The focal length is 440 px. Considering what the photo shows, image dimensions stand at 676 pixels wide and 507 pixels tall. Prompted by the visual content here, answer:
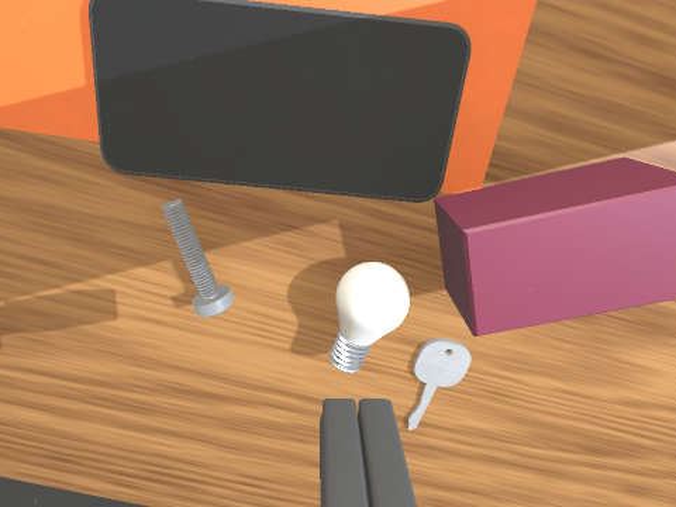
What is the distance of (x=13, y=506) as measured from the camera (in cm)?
34.3

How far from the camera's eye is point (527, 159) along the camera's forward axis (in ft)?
0.660

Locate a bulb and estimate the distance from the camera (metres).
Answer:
[366, 311], 0.190 metres

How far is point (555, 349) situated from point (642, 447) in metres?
0.093

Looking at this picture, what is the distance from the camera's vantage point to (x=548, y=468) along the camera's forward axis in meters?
0.274

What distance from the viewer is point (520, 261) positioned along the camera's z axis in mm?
169

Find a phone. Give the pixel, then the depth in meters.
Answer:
(278, 96), 0.176 meters

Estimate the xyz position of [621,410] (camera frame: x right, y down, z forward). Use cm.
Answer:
(15.9, 8.8, 25.9)

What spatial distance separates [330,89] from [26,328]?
0.196 meters

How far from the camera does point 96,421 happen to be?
0.248 meters

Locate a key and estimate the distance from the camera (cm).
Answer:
(438, 371), 24.0 cm

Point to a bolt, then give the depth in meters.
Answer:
(197,264), 0.199 meters

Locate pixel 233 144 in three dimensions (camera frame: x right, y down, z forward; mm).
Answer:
(-44, -45, 182)

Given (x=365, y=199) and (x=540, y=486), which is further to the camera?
(x=540, y=486)

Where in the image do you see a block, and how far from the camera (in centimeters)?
[569,244], 16.8 centimeters

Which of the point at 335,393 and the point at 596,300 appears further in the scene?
the point at 335,393

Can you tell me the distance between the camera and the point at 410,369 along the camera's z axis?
0.242 m

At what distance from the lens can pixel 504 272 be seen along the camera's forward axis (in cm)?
17.1

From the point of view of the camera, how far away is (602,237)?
167 mm

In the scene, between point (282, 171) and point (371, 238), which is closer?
point (282, 171)

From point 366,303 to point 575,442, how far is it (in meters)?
0.173

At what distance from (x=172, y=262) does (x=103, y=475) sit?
0.154 m
